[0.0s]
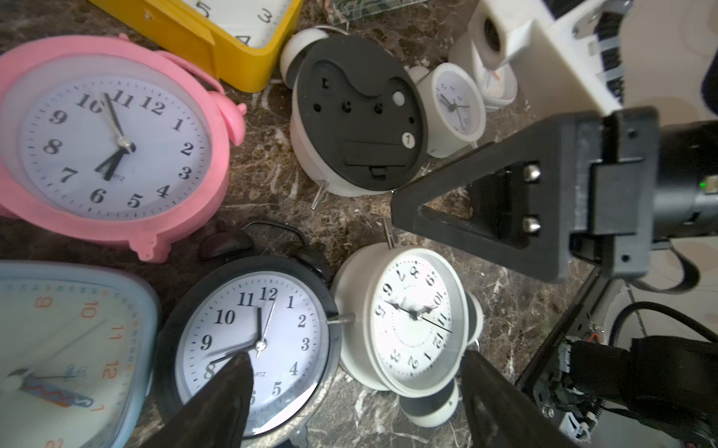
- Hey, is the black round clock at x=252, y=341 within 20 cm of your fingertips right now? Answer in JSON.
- {"estimate": true}
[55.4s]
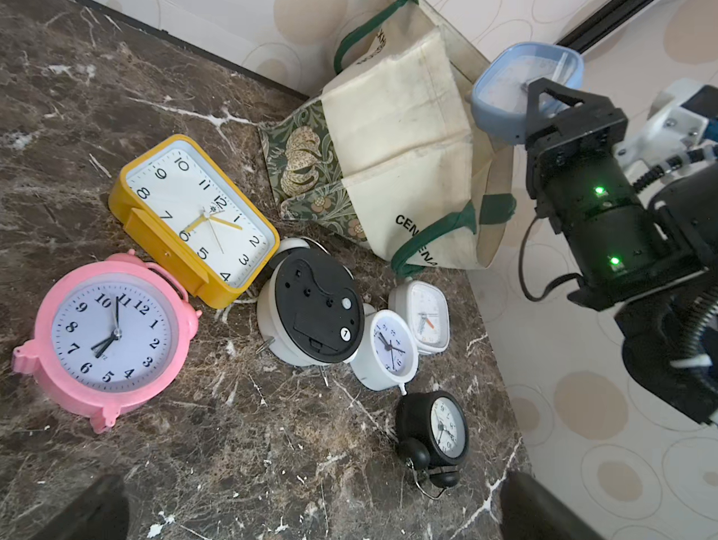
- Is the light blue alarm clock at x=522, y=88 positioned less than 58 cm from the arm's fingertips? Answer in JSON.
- {"estimate": true}
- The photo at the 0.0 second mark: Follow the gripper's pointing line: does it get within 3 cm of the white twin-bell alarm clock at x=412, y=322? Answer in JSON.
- {"estimate": false}
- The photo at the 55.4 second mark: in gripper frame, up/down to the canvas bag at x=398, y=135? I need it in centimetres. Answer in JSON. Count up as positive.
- {"up_cm": 3.1}
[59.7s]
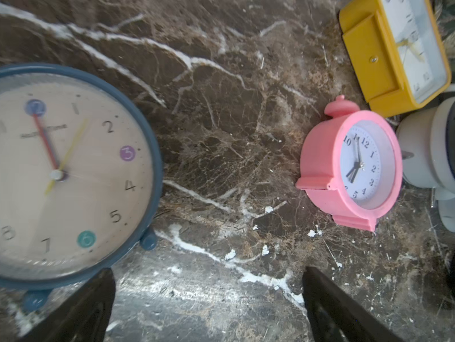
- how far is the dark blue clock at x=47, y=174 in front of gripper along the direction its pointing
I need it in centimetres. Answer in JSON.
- {"estimate_cm": 4.1}
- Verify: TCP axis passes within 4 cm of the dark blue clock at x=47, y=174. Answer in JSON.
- {"estimate": false}
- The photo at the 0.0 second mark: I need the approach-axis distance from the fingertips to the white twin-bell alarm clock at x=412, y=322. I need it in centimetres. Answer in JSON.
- {"estimate_cm": 7.8}
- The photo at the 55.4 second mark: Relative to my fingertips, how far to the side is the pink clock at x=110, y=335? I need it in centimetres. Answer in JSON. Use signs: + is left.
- {"left_cm": 15.2}
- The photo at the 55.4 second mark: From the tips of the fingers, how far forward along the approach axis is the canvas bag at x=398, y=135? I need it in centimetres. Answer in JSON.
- {"estimate_cm": 38.5}
